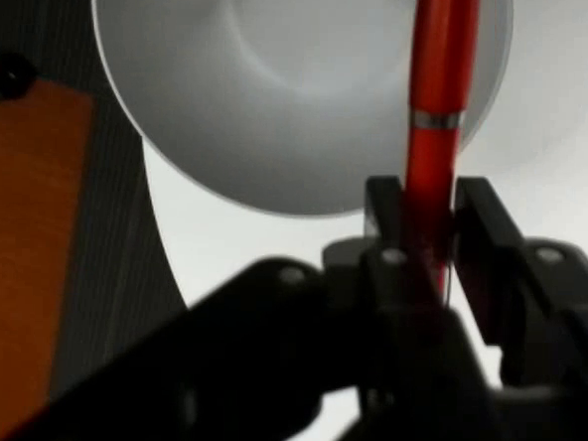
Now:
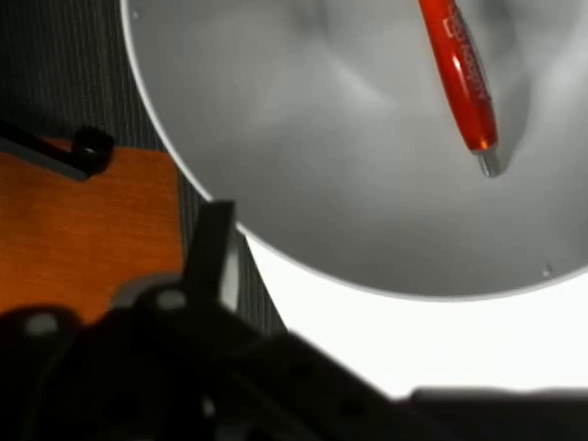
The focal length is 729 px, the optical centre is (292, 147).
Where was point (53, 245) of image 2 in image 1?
out of view
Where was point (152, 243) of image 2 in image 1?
[51, 177]
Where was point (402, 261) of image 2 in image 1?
[253, 189]
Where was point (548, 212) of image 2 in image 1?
[362, 178]
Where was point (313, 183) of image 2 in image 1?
[203, 122]
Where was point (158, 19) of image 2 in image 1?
out of view
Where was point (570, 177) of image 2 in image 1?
[384, 158]
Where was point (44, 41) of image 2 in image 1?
out of view
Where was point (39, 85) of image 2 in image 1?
out of view
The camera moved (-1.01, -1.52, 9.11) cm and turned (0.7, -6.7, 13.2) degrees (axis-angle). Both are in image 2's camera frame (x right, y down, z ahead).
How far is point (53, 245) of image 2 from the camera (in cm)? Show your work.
Match in image 1: out of view, so can't triangulate
Depth ≈ 127.5 cm
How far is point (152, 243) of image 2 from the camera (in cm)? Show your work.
Match in image 1: (51, 177)
Lens distortion: small
Without the rotation = (51, 177) rotated by (-0.7, 6.7, -13.2) degrees = (155, 228)
Disparity in y = 228 - 243 = -15 px
Pixels from centre = 228 - 147 = 81 px
Depth = (focal length * move down - pixels from centre * move ahead) / disparity = (729 * (-1.52) - 81 * 9.11) / (-15) = (-1108.08 - 737.91) / (-15) = -1845.99 / (-15) = 123.1 cm
